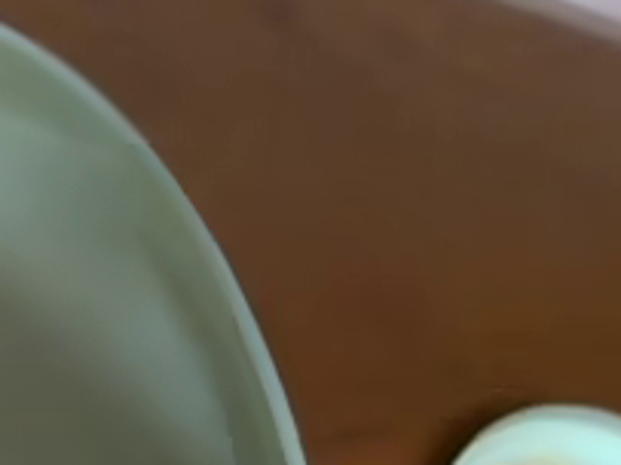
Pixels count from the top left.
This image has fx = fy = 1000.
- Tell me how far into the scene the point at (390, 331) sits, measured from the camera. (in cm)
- Roughly 41.9 centimetres
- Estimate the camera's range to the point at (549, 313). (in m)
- Roughly 0.473 metres
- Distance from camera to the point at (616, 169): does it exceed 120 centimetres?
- No
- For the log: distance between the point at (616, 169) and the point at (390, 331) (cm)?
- Roughly 22.2 centimetres
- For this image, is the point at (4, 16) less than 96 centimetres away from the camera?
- Yes
